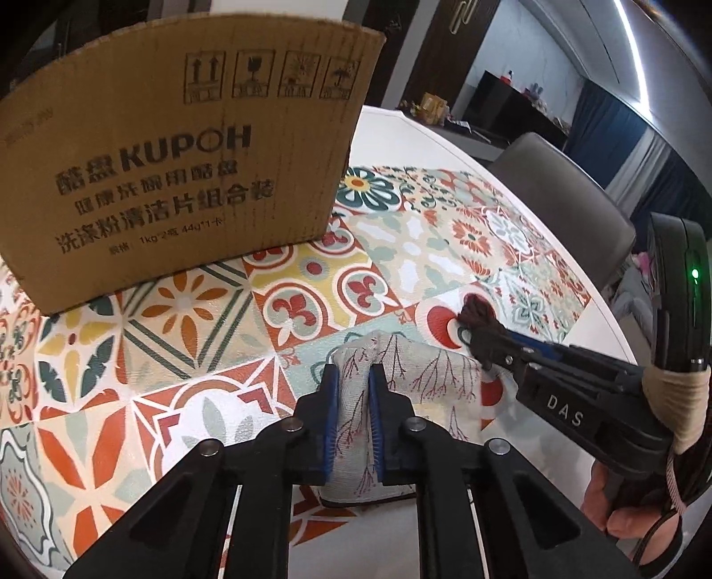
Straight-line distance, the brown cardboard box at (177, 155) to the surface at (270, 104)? 1.9 in
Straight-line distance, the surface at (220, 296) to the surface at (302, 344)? 2.4 in
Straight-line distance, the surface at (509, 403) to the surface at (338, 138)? 8.0 in
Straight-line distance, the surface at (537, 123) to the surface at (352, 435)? 165.8 in
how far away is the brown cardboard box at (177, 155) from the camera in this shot 3.7 in
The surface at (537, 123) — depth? 96.5 in
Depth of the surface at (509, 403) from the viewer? 6.4 in
